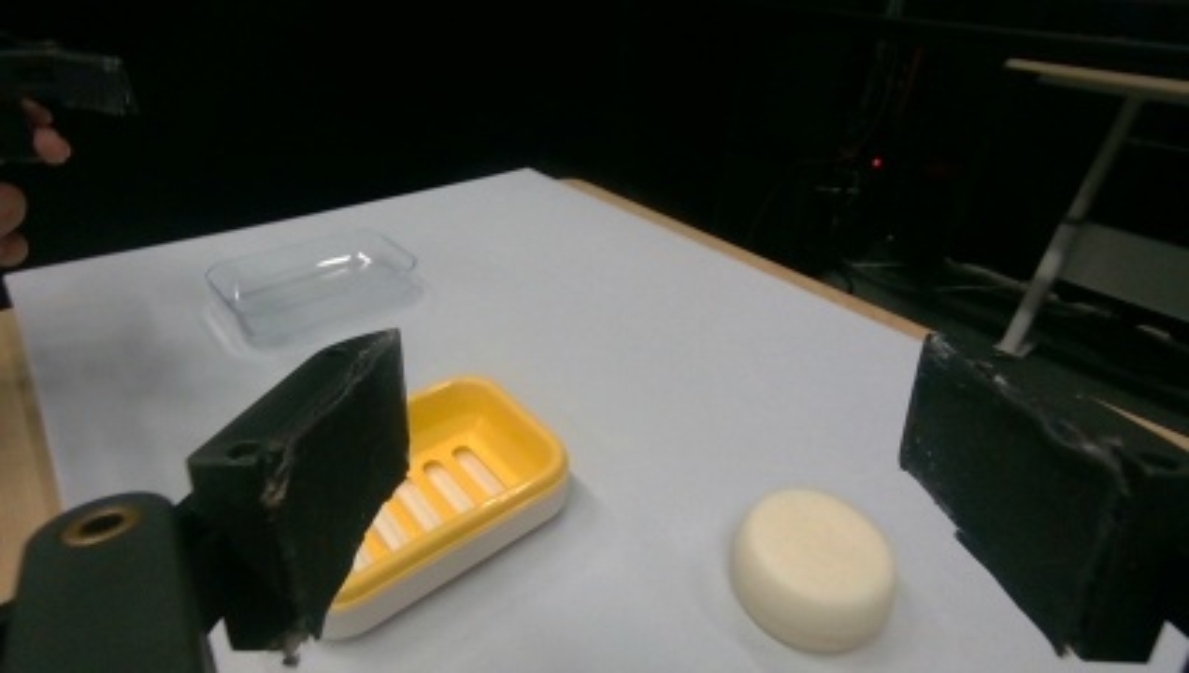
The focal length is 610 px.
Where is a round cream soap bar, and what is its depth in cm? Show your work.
Location: (811, 565)
Opposite edges: (733, 572), (895, 572)
Size in pixels = 895 - 733 = 162 px
Actual size ~ 6.4 cm
Depth = focal length * actual size / size in pixels = 610 * 6.4 / 162 = 24.1 cm
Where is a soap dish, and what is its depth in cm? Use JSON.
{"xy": [480, 520], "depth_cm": 25.5}
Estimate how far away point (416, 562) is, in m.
0.238
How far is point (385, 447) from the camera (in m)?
0.087
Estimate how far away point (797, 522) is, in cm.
26.1
